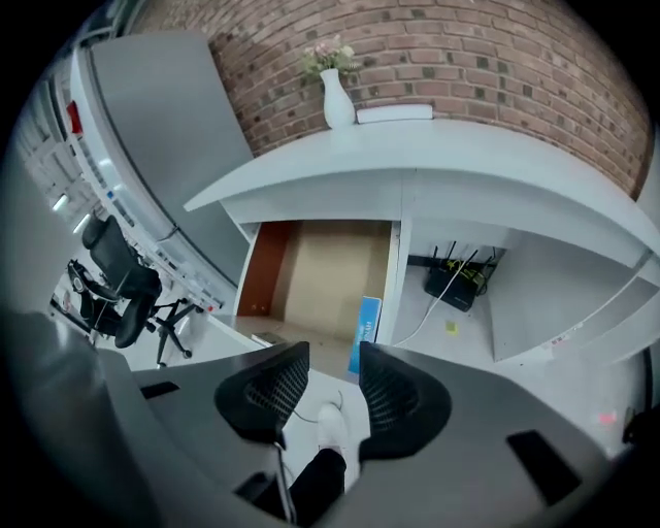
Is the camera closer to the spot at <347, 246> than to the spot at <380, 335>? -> No.
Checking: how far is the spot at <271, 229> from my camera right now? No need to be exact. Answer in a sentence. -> That's 368mm.
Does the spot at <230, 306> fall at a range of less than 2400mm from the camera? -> Yes.
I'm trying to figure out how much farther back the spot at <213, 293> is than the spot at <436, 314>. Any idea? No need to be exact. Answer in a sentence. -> It's 202mm farther away.
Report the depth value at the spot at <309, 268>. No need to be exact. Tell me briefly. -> Roughly 385mm from the viewpoint.
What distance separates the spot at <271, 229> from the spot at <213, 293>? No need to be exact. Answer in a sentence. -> My estimate is 909mm.
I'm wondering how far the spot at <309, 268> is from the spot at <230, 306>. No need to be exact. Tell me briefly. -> 1000mm or so.
